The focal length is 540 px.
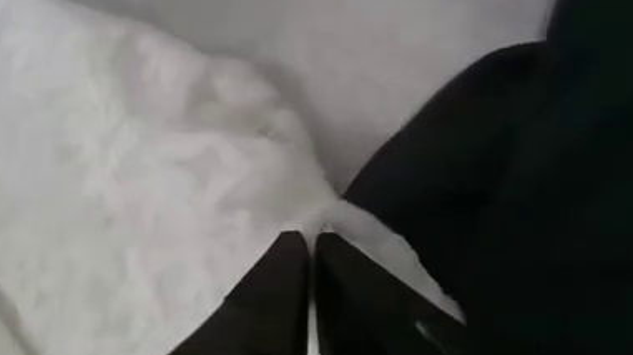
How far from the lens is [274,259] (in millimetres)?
91

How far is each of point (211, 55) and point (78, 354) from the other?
0.578ft

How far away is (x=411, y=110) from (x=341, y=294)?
115mm

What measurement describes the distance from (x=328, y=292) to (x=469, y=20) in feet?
0.39

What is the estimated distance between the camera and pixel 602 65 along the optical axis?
0.443 ft

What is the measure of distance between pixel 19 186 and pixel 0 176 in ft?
0.08

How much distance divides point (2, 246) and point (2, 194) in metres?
0.03

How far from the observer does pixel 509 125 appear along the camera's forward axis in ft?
0.47

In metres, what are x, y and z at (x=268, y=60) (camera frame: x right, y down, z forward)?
(-0.020, -0.047, 0.215)

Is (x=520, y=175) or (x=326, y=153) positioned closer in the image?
(x=520, y=175)

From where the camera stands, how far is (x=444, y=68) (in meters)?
0.18

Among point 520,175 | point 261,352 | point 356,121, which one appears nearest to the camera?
point 261,352

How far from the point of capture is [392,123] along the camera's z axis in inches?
7.44

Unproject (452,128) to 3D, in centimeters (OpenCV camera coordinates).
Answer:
(3.7, -1.4, 15.2)

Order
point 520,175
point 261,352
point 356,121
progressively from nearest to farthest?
point 261,352, point 520,175, point 356,121

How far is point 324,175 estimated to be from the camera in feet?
0.67

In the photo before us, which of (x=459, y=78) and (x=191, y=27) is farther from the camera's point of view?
(x=191, y=27)

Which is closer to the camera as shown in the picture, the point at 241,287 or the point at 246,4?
the point at 241,287

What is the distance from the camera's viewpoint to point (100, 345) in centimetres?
26.8

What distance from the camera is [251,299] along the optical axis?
0.244 feet

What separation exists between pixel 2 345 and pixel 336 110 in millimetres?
271

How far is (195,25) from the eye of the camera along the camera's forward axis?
23.5 cm

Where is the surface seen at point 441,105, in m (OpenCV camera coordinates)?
(0.035, -0.021, 0.157)
